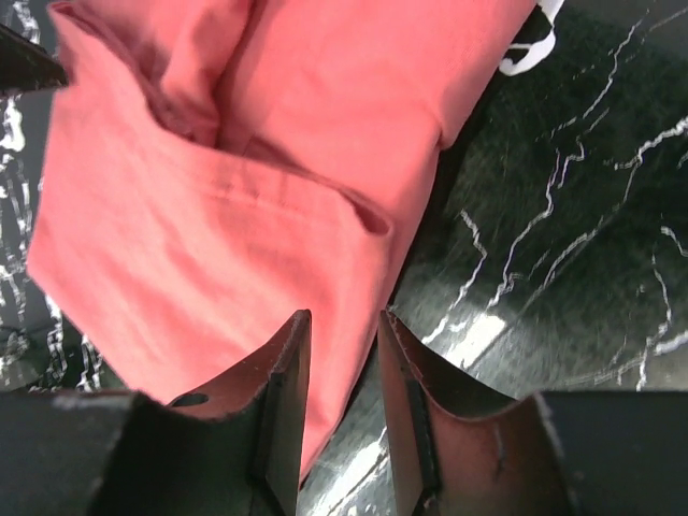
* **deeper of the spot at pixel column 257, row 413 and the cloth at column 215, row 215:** The cloth at column 215, row 215.
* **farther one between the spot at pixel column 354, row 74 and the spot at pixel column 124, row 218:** The spot at pixel column 124, row 218.
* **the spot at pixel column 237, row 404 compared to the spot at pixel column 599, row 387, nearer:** The spot at pixel column 237, row 404.
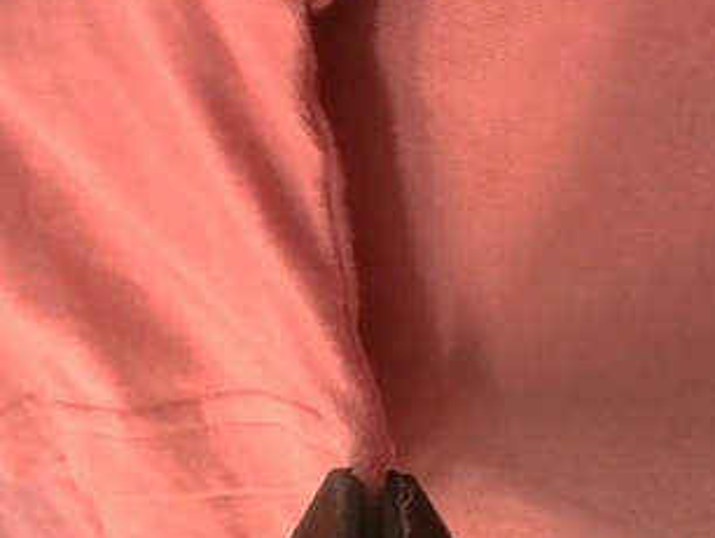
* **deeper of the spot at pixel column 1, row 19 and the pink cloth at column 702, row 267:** The spot at pixel column 1, row 19.
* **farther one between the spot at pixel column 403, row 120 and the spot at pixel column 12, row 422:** The spot at pixel column 12, row 422.
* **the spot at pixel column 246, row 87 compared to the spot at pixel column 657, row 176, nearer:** The spot at pixel column 657, row 176.
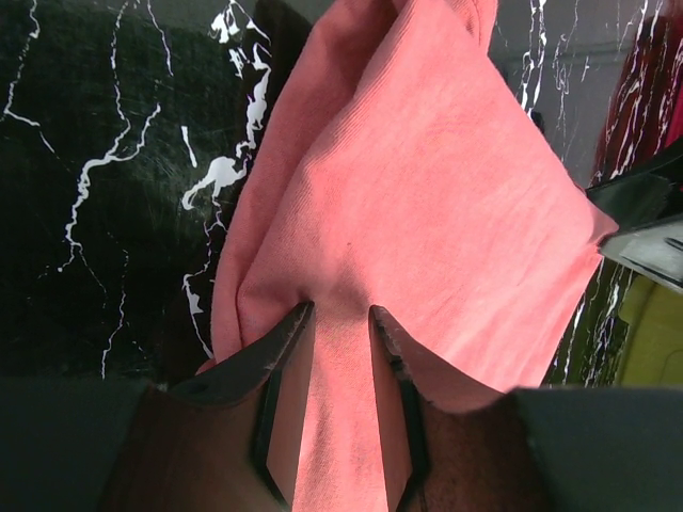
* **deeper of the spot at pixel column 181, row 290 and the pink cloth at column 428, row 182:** The pink cloth at column 428, row 182.
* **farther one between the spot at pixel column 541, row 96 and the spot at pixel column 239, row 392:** The spot at pixel column 541, row 96.
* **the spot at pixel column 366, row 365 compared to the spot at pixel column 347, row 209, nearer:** The spot at pixel column 347, row 209.
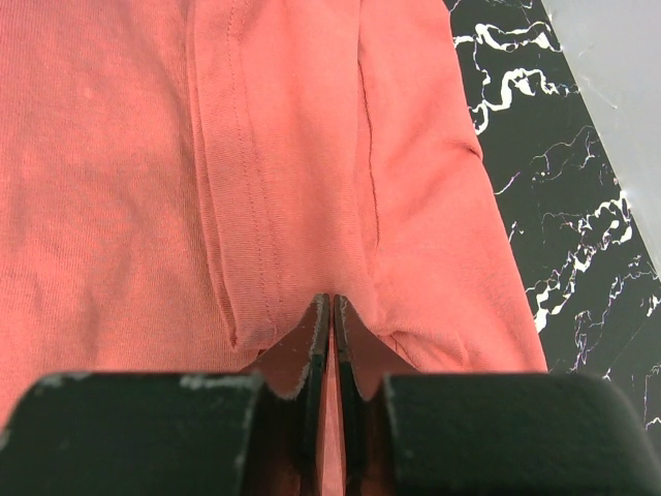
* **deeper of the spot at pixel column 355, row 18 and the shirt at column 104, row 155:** The spot at pixel column 355, row 18.
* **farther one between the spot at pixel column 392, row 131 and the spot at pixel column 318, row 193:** The spot at pixel column 392, row 131.
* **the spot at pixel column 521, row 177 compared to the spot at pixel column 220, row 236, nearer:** The spot at pixel column 220, row 236.
